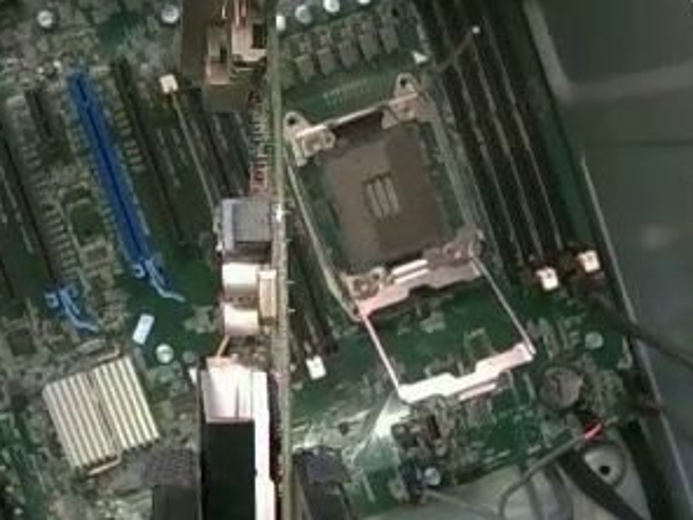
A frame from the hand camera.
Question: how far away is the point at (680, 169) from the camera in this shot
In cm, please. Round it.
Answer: roughly 37 cm

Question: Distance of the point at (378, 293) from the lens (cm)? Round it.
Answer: roughly 44 cm

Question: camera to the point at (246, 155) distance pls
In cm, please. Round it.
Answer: roughly 42 cm

